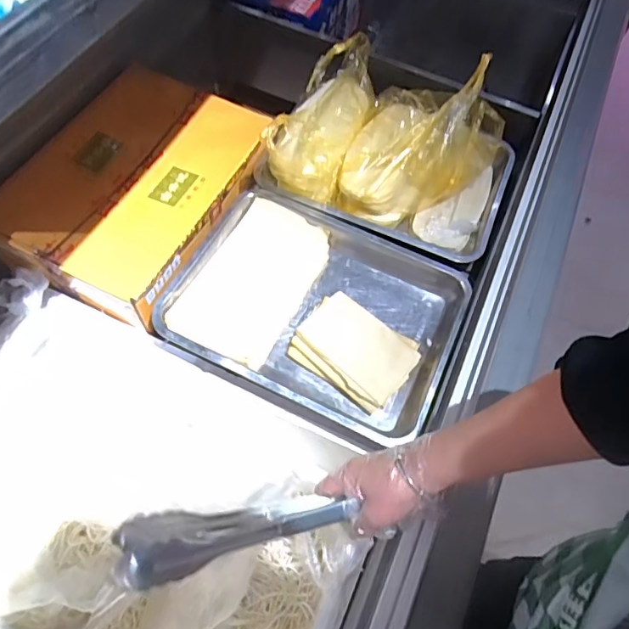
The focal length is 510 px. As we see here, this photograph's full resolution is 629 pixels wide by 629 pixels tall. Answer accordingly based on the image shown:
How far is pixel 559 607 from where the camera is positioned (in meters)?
0.476

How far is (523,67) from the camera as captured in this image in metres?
1.293

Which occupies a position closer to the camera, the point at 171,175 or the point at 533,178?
the point at 171,175

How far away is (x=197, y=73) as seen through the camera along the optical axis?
3.932 ft

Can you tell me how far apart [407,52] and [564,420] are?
47.36 inches

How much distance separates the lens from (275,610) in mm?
603

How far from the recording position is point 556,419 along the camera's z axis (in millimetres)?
416

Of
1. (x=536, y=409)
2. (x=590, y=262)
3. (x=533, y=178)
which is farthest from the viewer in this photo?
(x=590, y=262)

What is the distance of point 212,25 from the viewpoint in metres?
1.060

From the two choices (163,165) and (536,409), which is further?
(163,165)

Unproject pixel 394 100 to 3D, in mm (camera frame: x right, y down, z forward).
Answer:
(140, -376, 892)

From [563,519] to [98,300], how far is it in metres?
1.070

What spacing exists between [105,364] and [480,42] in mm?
1120

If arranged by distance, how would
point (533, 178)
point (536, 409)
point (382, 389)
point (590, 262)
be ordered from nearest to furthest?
point (536, 409) < point (382, 389) < point (533, 178) < point (590, 262)

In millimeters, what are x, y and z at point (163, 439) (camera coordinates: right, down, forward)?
(-226, 187, 761)

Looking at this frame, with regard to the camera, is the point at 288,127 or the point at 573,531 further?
the point at 573,531

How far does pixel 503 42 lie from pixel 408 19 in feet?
0.780

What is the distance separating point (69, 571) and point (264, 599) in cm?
25.4

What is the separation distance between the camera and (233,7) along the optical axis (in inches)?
39.50

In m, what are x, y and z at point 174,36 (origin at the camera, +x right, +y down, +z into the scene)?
(-0.308, -0.613, 1.116)

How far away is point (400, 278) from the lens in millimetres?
792

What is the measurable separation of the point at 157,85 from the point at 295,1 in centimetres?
42.0

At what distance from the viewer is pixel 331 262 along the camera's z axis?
80.0 centimetres
